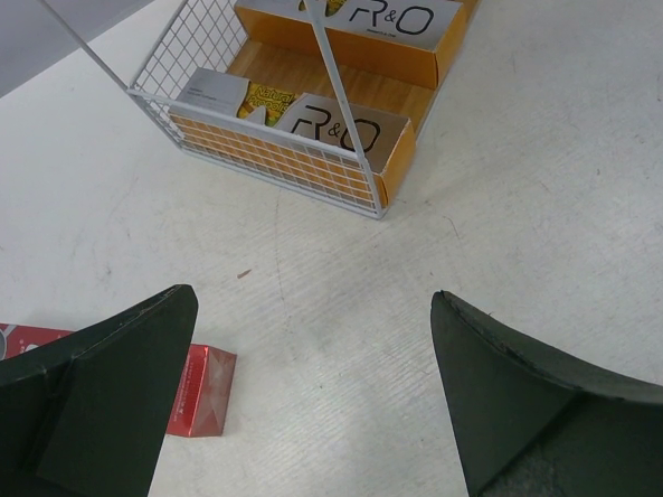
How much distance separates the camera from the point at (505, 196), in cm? That's 31 cm.
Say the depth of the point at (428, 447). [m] Depth: 0.26 m.
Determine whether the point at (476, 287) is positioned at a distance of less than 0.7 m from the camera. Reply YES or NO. YES
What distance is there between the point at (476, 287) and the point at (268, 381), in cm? About 15 cm.
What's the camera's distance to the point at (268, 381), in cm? Roughly 30 cm.
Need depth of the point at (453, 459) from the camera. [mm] It's 258 mm away.
